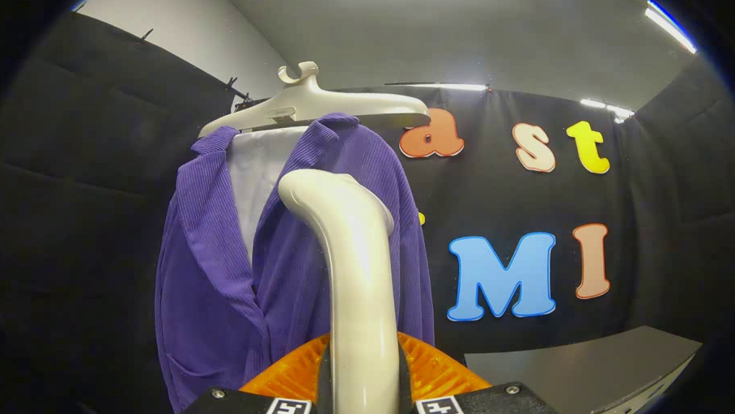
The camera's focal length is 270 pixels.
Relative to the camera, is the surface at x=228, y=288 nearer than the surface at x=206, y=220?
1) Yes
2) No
1) Yes
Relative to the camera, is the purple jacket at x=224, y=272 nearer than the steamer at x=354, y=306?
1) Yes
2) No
2) No
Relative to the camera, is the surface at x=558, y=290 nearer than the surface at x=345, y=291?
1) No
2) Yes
1) No
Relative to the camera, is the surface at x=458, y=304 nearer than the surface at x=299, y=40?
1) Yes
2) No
1) Yes
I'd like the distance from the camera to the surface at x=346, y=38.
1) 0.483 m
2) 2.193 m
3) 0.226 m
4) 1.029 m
2) 2.193 m
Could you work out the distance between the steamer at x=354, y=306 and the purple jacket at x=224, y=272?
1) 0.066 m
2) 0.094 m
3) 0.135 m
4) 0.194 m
4) 0.194 m
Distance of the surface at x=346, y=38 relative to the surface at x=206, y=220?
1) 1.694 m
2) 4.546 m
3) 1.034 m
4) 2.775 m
4) 2.775 m
